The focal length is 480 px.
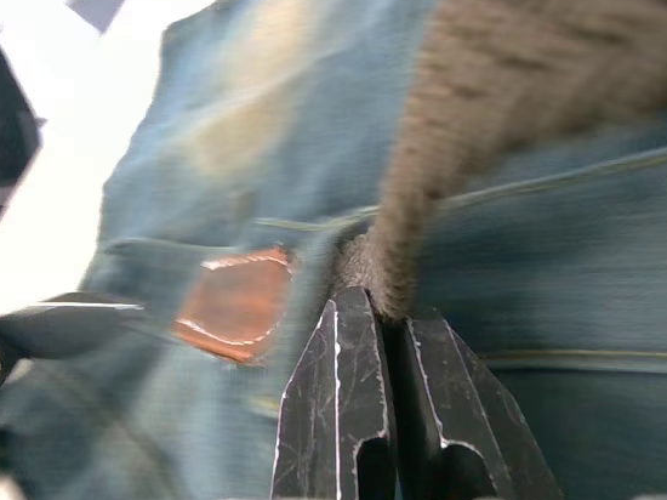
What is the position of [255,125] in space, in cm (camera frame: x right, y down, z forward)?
(-3.4, -5.5, 20.9)

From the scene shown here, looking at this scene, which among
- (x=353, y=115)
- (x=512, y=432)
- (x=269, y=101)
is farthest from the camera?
(x=269, y=101)

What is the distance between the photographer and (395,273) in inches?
3.48

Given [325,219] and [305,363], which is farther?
[325,219]

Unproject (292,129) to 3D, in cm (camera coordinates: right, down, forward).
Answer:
(-1.6, -4.7, 18.6)

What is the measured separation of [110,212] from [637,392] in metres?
0.284

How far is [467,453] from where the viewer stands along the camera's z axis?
0.198 feet

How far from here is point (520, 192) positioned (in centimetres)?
10.1

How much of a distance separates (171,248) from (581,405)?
177 mm

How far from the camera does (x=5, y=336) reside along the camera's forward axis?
17.7 centimetres

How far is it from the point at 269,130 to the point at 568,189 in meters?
0.131

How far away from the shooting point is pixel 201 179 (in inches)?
8.83

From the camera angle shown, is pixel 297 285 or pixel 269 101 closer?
pixel 297 285

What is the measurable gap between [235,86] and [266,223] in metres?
0.106

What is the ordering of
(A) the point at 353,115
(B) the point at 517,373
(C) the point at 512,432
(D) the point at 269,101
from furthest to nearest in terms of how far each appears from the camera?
(D) the point at 269,101 → (A) the point at 353,115 → (B) the point at 517,373 → (C) the point at 512,432

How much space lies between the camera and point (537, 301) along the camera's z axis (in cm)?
9.6

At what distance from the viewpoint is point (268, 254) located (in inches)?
6.18

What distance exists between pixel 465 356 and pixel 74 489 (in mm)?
165

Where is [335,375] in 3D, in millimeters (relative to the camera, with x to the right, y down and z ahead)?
(0, 18, 68)

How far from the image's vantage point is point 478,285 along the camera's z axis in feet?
0.334

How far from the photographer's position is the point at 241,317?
0.140 metres

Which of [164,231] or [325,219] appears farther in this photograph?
[164,231]

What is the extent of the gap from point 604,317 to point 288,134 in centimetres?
13.4
